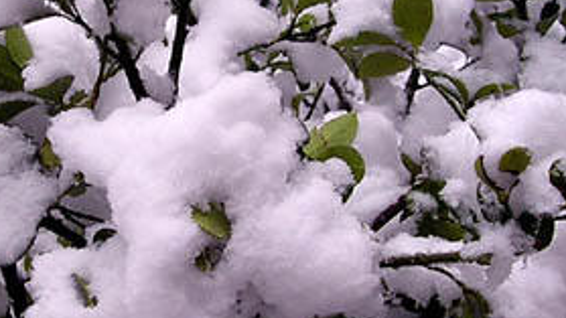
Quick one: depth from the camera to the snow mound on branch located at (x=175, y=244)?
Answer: 0.68 metres
